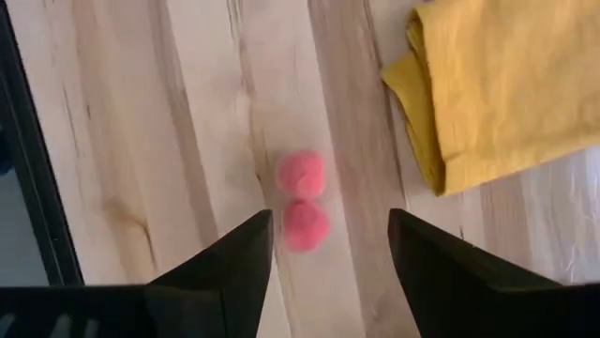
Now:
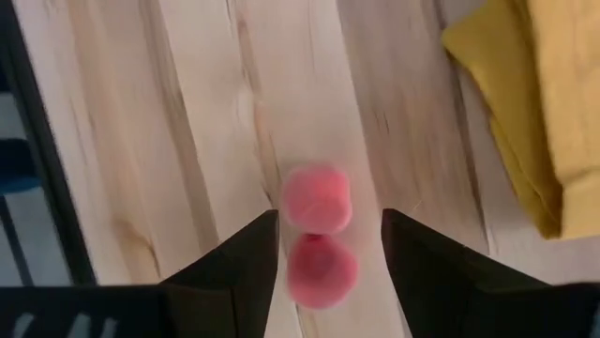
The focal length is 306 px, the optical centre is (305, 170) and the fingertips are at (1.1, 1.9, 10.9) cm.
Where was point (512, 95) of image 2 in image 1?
[420, 111]
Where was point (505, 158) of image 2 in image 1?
[415, 149]
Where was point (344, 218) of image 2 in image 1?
[320, 188]
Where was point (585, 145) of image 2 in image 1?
[456, 138]
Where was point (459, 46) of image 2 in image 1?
[391, 80]
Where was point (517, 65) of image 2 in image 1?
[422, 94]
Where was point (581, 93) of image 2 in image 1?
[452, 112]
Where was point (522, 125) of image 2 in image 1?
[425, 128]
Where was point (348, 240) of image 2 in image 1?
[321, 204]
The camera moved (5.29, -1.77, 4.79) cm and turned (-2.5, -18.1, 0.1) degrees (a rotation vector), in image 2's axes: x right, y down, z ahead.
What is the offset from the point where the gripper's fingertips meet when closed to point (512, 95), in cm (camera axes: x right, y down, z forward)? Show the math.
In image 1: (420, 111)
Lens distortion: small
Corrected for the turn = (420, 111) rotated by (2.5, 18.1, -0.1) degrees = (552, 83)
Parallax in x = 552 - 512 = 40 px
Pixels from centre = 552 - 305 = 247 px
Depth = (focal length × move right - pixels from centre × move ahead) / parallax = (306 × 5.29 - 247 × 4.79) / 40 = (1618.74 - 1183.13) / 40 = 435.61 / 40 = 10.9 cm
Right of the camera = (x - centre x) × depth / focal length = (512 - 305) × 10.9 / 306 = 7.4 cm
Down from the camera = (y - centre y) × depth / focal length = (95 - 170) × 10.9 / 306 = -2.7 cm
Offset = (right, down, depth) - fingertips = (7.4, -2.7, 10.9) - (1.1, 1.9, 10.9) = (6.3, -4.6, 0.0) cm
Between the fingers? no
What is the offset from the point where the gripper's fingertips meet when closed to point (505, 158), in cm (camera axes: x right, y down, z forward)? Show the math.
In image 1: (415, 149)
Lens distortion: small
Corrected for the turn = (415, 149) rotated by (2.5, 18.1, -0.1) degrees = (544, 130)
Parallax in x = 544 - 505 = 39 px
Pixels from centre = 544 - 305 = 239 px
Depth = (focal length × move right - pixels from centre × move ahead) / parallax = (306 × 5.29 - 239 × 4.79) / 39 = (1618.74 - 1144.81) / 39 = 473.93 / 39 = 12.2 cm
Right of the camera = (x - centre x) × depth / focal length = (505 - 305) × 12.2 / 306 = 8.0 cm
Down from the camera = (y - centre y) × depth / focal length = (158 - 170) × 12.2 / 306 = -0.5 cm
Offset = (right, down, depth) - fingertips = (8.0, -0.5, 12.2) - (1.1, 1.9, 10.9) = (6.9, -2.4, 1.3) cm
Between the fingers? no
